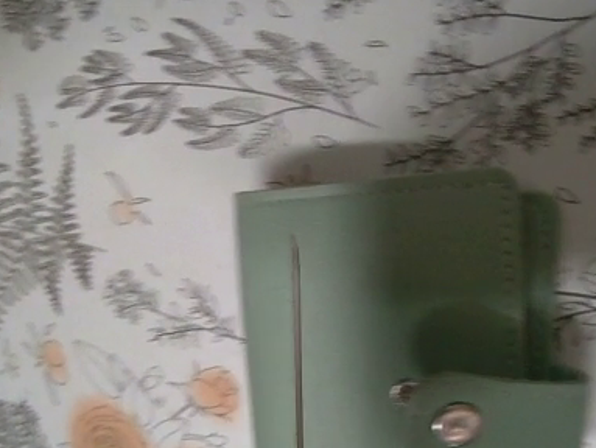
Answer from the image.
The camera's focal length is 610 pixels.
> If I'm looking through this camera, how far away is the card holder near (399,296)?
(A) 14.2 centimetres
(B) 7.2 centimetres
A
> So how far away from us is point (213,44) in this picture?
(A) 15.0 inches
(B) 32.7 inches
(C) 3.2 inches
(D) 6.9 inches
D
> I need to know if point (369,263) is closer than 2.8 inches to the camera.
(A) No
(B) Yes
A
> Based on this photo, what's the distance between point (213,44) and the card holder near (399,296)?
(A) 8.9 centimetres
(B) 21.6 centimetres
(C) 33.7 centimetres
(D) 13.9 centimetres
A
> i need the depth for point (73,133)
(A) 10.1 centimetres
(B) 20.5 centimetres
B
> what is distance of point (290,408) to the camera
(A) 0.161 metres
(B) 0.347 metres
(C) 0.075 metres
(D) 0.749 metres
A
